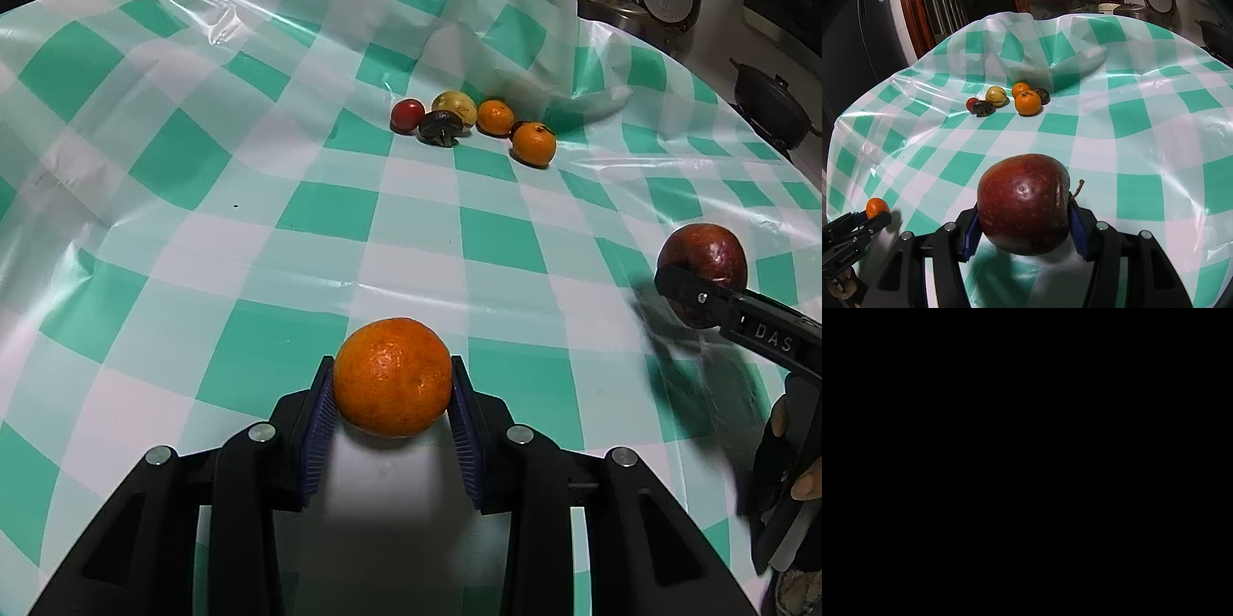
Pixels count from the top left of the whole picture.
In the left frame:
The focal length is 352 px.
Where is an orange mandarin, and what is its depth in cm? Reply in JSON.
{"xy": [391, 377], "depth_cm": 9.6}
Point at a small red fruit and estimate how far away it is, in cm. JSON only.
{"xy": [407, 115], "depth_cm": 29.8}
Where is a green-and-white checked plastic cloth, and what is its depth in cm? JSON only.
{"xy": [219, 220], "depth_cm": 19.3}
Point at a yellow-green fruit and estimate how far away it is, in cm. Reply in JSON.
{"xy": [456, 107], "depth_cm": 30.6}
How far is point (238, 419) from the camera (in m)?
0.120
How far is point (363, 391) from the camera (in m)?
0.095
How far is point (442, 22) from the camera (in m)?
0.291
